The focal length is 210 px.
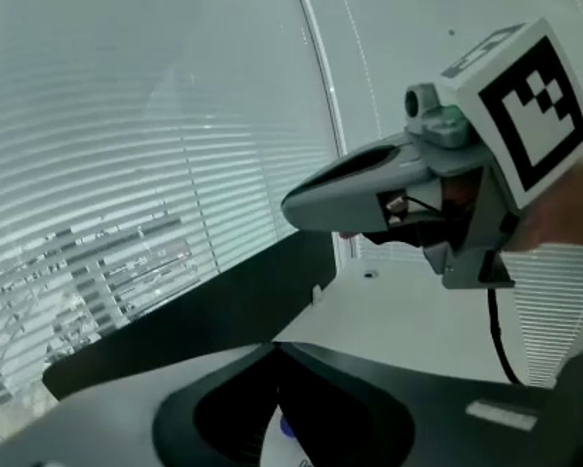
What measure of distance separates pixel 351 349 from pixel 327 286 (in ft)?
0.91

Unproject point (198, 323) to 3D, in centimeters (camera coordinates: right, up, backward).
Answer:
(-16.3, -16.0, -34.0)

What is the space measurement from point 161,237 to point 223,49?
42.7 centimetres

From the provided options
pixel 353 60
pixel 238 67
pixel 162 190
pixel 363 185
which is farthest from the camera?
pixel 353 60

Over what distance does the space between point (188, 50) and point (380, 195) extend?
468mm

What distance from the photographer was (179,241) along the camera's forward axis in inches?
13.38

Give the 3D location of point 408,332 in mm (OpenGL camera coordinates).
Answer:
(281, -232, -451)

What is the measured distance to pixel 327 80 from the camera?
2.271 ft

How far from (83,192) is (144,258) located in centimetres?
13.4

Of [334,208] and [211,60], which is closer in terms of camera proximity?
[334,208]

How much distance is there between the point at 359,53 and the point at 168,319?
3.038ft

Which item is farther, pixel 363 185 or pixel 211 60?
pixel 211 60

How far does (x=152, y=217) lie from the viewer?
0.996 ft

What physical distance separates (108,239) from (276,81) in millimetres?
544

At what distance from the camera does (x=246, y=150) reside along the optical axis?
1.473 ft

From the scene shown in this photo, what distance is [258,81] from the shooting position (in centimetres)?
46.2

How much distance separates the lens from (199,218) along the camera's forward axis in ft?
1.21

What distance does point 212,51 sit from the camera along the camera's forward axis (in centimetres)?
35.9

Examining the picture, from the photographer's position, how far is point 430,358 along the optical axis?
14.65 inches

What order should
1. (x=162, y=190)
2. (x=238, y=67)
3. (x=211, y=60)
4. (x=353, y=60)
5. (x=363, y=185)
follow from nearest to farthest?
(x=363, y=185)
(x=162, y=190)
(x=211, y=60)
(x=238, y=67)
(x=353, y=60)

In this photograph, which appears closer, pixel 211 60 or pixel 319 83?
pixel 211 60

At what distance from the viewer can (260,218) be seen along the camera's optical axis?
0.49 metres

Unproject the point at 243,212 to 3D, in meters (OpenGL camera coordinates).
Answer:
(-0.101, 0.045, -0.448)
